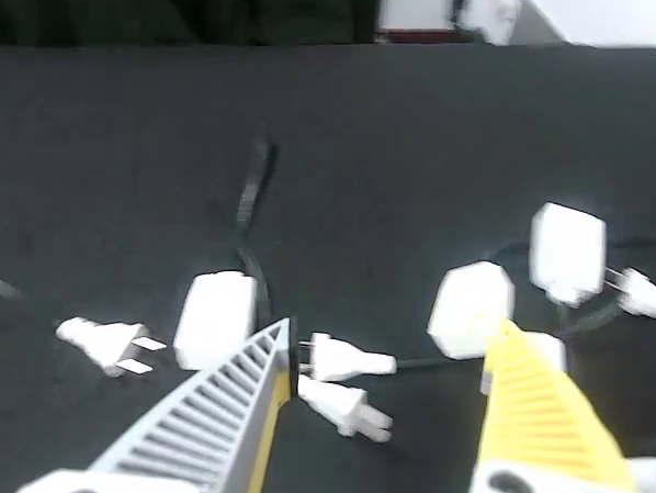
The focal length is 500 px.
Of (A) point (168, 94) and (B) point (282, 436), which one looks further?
(A) point (168, 94)

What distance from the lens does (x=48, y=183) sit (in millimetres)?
310

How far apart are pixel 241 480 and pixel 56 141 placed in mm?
317

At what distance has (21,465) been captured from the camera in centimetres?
21.5

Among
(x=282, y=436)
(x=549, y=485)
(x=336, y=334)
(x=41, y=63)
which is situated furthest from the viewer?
(x=41, y=63)

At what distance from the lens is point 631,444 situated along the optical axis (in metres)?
0.24

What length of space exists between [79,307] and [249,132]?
0.16 metres

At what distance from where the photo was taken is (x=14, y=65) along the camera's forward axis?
379 millimetres

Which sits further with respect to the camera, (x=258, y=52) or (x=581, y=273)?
(x=258, y=52)

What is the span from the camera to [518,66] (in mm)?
418

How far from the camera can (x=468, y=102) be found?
15.15 inches

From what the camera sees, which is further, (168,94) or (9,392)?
(168,94)

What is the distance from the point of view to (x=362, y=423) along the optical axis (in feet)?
0.72

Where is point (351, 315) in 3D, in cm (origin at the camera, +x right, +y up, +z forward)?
(1.3, -3.7, 26.9)

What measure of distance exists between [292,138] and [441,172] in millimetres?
105

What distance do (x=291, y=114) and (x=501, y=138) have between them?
15.3cm

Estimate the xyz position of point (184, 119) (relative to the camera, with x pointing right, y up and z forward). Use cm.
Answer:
(-10.2, 9.0, 35.3)

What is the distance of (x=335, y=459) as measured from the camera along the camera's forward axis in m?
0.23

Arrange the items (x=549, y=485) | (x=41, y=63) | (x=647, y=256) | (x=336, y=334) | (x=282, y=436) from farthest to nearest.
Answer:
(x=41, y=63) → (x=647, y=256) → (x=336, y=334) → (x=282, y=436) → (x=549, y=485)

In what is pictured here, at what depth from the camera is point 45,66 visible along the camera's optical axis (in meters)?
0.38

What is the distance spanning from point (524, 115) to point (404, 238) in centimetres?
15.9

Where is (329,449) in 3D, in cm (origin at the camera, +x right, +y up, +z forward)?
(0.1, -9.2, 22.7)

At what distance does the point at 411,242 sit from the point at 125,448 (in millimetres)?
238
